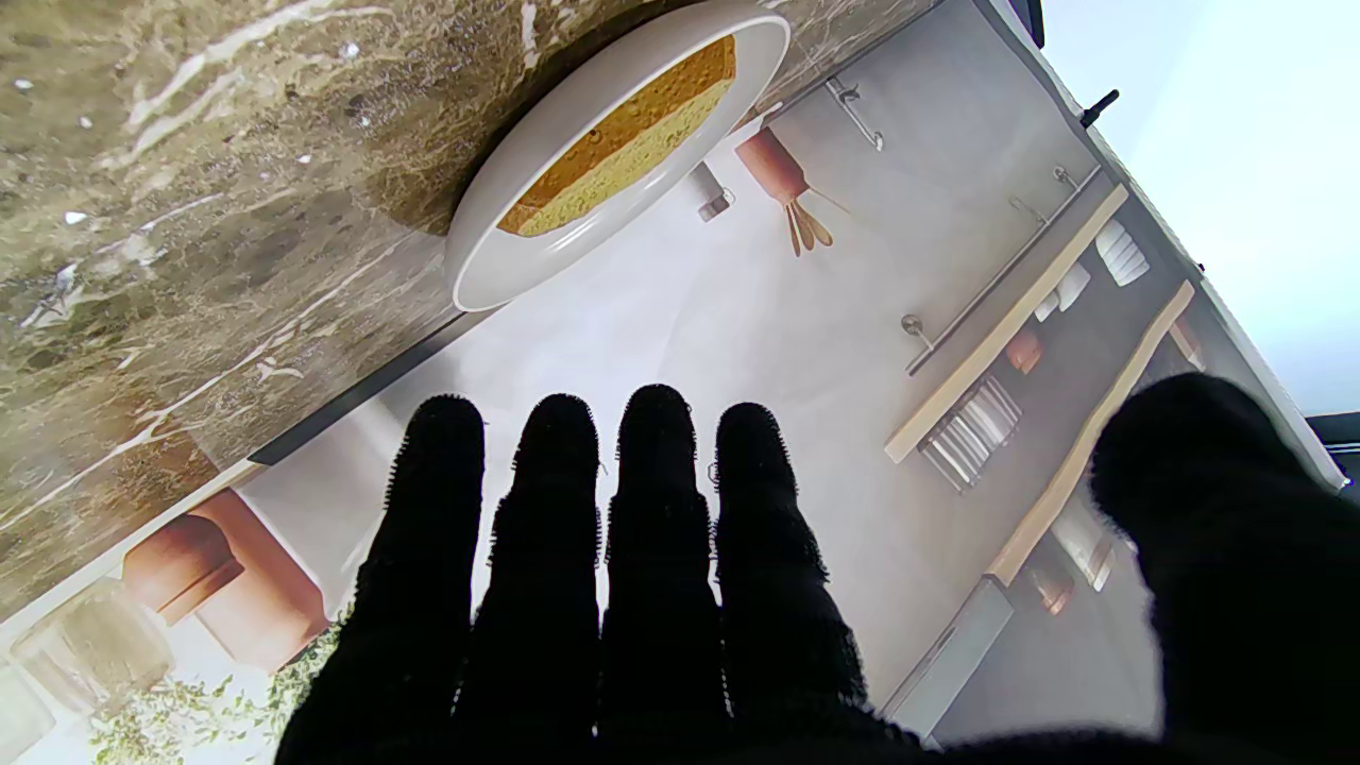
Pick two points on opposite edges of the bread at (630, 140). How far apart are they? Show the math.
Real size ≈ 15.1 cm
Edge pixels: (517, 234), (734, 56)
Size in pixels = √((734 - 517)² + (234 - 56)²) = 281 px
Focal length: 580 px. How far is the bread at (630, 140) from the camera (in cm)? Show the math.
Depth = focal length · real size / size in pixels = 580 · 15.1 / 281 = 31.2 cm
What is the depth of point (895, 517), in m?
0.719
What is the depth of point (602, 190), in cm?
34.6
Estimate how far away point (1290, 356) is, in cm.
102.1
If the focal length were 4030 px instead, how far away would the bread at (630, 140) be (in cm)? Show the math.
Depth = focal length · real size / size in pixels = 4030 · 15.1 / 281 = 216.6 cm
